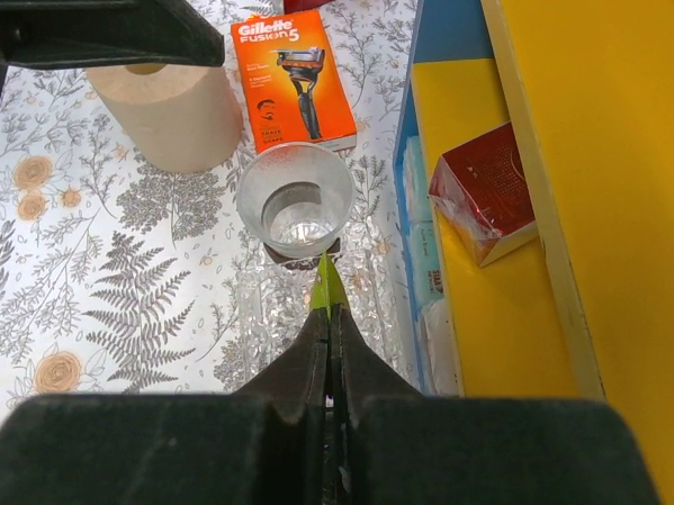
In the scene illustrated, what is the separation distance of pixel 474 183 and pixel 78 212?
15.26 inches

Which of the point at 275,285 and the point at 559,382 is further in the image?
the point at 275,285

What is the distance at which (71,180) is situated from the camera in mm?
448

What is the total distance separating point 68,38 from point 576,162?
0.187 m

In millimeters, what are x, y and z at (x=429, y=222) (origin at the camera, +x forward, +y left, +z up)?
(374, -78, 25)

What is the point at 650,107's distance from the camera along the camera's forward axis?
131 millimetres

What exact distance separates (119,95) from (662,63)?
0.354 metres

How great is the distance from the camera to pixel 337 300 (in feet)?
0.484

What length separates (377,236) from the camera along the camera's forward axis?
1.365 ft

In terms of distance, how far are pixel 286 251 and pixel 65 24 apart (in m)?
0.186

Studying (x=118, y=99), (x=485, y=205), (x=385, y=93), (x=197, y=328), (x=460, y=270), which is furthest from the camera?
(x=385, y=93)

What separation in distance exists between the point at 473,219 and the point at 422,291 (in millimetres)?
142

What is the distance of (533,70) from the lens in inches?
5.42

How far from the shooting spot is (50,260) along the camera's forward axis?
0.416 metres

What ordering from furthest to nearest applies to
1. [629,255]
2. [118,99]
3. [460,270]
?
1. [118,99]
2. [460,270]
3. [629,255]

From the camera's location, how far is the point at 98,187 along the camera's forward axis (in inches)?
17.50

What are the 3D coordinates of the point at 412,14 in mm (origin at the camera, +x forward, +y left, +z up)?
(522, -89, 281)

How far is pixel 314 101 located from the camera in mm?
451

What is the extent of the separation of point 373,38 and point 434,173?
0.334m

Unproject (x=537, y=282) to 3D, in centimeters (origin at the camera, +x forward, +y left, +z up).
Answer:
(24.8, -11.3, -1.7)

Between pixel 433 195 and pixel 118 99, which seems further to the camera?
pixel 118 99

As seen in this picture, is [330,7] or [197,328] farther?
[330,7]

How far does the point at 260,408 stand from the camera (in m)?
0.037
